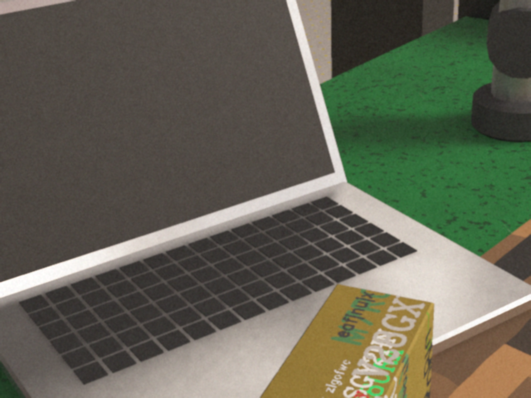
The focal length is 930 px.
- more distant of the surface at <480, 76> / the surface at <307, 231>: the surface at <480, 76>
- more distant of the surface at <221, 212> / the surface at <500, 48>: the surface at <500, 48>
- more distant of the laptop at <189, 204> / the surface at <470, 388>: the laptop at <189, 204>
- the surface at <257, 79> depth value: 75.9cm
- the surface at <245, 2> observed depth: 75.9cm
